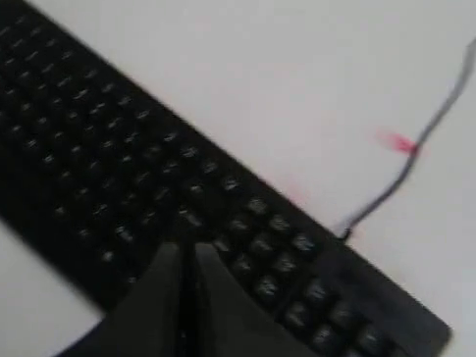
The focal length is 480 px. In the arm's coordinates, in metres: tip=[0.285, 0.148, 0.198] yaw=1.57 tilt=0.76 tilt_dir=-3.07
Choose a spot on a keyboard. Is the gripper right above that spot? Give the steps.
Keyboard: at (93, 171)
Going straight down, the gripper lands at: (196, 347)
Error right in the image ≈ -0.074 m
Error up in the image ≈ 0.118 m
Image right, in the arm's axes = (cos(yaw), sin(yaw)) = (cos(1.57), sin(1.57)) = (0.001, 1.000)
Image up, in the arm's axes = (-sin(yaw), cos(yaw)) = (-1.000, 0.001)
Move = error right * image right + error up * image up = -0.074 * (0.001, 1.000) + 0.118 * (-1.000, 0.001) = (-0.118, -0.074) m
Goal = tip + move = (0.285, 0.148) + (-0.118, -0.074) = (0.167, 0.074) m
Length of the move = sqrt((-0.118)^2 + (-0.074)^2) = 0.139 m
Lined up (within 0.02 m)? 0.139 >= 0.02, so no
